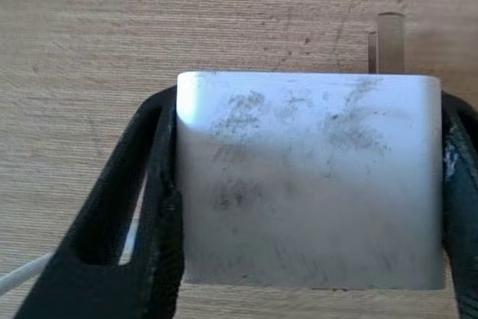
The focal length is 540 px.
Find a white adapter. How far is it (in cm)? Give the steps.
Position in the image: (309, 148)
Edge pixels: (309, 286), (311, 73)
Apparent size = √((311 − 309)² + (286 − 73)²) = 213 px
Physical size ≈ 4.4 cm
Depth = focal length × physical size / apparent size = 540 × 4.4 / 213 = 11.2 cm
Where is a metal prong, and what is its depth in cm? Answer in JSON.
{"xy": [388, 51], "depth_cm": 14.7}
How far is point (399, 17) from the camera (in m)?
0.15
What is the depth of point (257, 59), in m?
0.15
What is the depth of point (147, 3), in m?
0.16
